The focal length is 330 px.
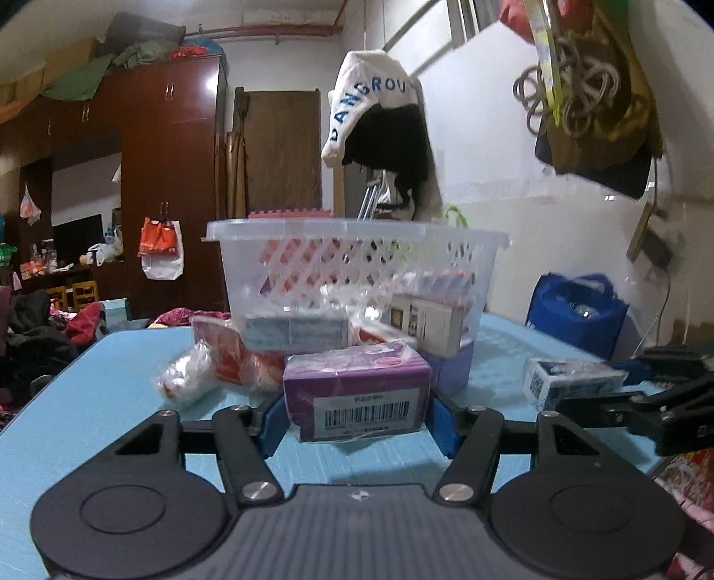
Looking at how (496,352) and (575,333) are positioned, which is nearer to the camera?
(496,352)

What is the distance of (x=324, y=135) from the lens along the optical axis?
2673mm

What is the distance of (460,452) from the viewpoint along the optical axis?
0.077m

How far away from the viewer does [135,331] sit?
368 millimetres

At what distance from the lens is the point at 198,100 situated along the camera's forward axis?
73.55 inches

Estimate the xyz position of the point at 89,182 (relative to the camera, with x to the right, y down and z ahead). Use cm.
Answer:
(-240.8, -121.4, 208.3)

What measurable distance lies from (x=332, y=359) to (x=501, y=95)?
1116 millimetres

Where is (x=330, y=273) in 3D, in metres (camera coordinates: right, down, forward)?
(-0.021, -0.035, 0.264)

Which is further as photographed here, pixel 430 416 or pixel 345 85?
pixel 345 85

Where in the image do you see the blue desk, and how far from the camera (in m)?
[112,379], 0.238 m

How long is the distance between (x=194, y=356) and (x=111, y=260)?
256.8 cm

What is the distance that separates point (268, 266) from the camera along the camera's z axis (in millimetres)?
251

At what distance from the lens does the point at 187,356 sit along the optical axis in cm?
22.7

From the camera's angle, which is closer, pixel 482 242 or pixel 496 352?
pixel 482 242

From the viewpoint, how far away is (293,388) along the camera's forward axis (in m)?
0.127

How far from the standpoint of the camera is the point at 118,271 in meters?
2.027

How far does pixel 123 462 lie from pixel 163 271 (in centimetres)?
246.4

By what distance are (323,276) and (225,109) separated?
291.1 cm

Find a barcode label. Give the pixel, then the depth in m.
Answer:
(357, 393), 0.132 m
